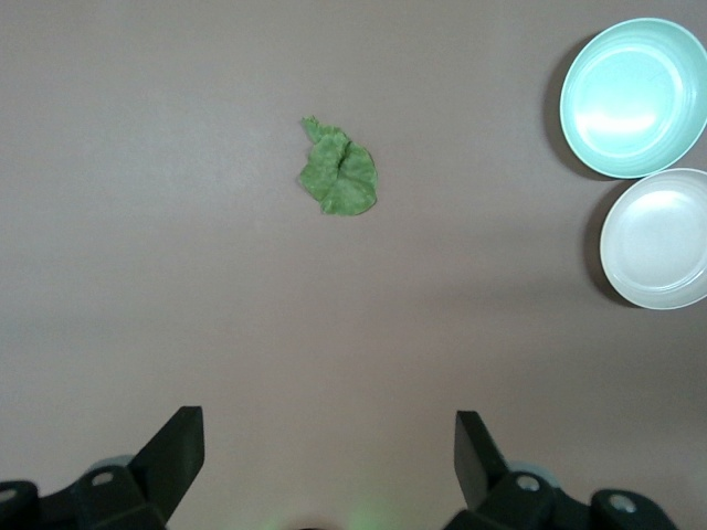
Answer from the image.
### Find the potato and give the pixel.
I don't see any potato in this image.

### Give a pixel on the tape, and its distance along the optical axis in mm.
This photo doesn't show any tape.

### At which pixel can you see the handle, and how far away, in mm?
I can't see the handle here.

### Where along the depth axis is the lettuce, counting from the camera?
About 590 mm from the camera.

